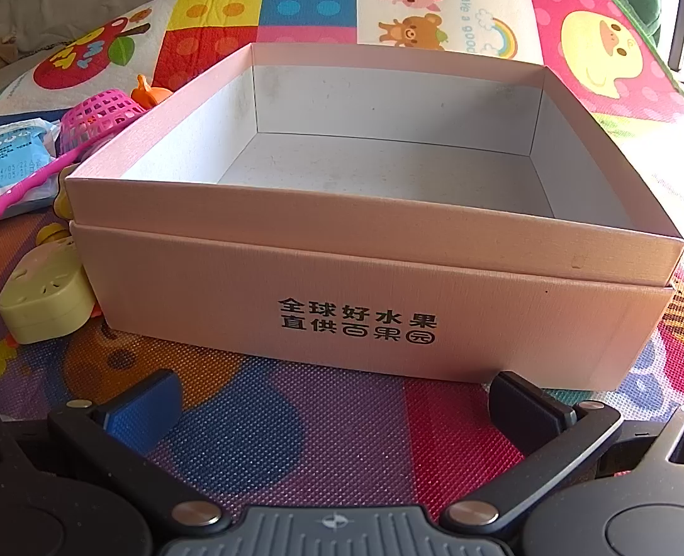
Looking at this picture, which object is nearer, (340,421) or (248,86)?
(340,421)

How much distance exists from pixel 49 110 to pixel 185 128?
303mm

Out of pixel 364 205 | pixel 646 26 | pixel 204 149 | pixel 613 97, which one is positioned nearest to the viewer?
pixel 364 205

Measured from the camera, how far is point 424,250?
12.1 cm

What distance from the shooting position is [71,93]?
1.293 feet

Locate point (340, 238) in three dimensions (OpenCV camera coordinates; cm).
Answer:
(0.0, -1.0, 11.6)

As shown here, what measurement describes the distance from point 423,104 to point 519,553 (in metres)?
0.281

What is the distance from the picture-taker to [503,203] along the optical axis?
0.816ft

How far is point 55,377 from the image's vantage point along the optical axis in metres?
0.155

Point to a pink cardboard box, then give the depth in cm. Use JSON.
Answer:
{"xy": [380, 241], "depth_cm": 11.8}

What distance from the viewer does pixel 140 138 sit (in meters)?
0.164

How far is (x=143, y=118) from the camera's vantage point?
0.538ft

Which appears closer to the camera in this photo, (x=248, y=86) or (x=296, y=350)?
(x=296, y=350)

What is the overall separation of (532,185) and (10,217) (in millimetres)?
326

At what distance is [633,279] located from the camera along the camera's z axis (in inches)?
4.61

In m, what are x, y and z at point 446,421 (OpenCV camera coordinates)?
(0.035, 0.047, 0.148)

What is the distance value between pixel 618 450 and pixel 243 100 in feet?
0.907

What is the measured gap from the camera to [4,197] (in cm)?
19.0
